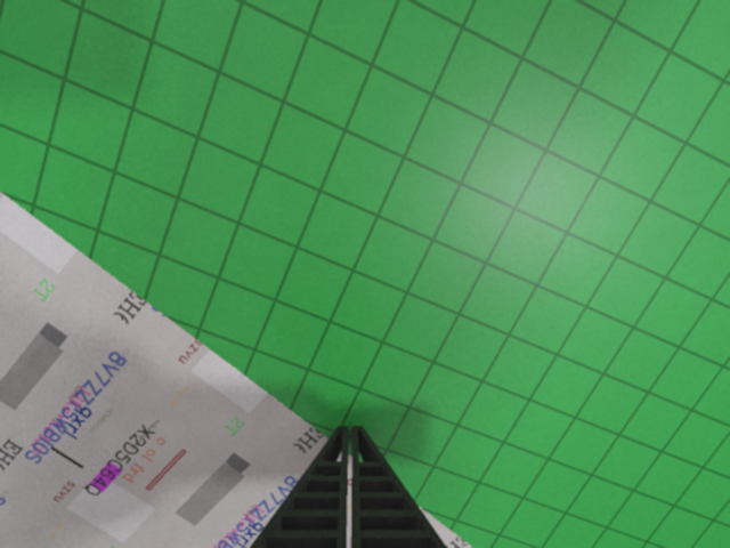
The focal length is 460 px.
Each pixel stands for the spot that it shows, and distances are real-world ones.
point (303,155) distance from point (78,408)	101 millimeters
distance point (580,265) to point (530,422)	52 millimeters
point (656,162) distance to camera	124 millimeters
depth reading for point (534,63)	115 millimeters
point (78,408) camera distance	138 millimeters
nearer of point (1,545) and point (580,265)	point (580,265)
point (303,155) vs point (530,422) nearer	point (303,155)
